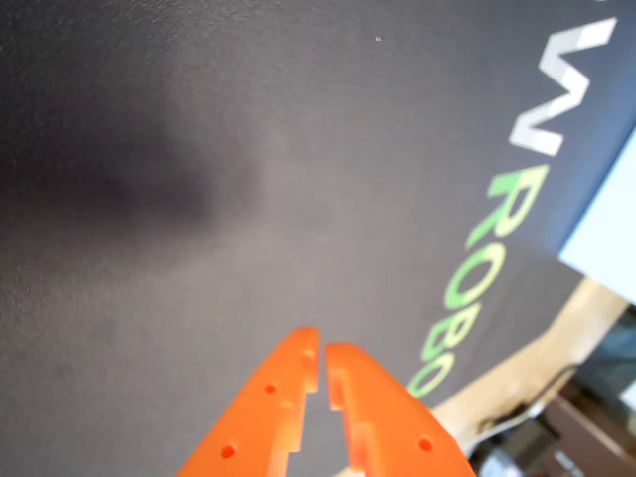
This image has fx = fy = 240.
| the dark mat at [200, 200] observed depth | 11.1 cm |
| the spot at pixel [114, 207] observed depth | 9.8 cm |
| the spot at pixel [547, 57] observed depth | 17.1 cm |
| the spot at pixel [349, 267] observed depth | 17.4 cm |
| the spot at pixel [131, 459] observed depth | 16.2 cm |
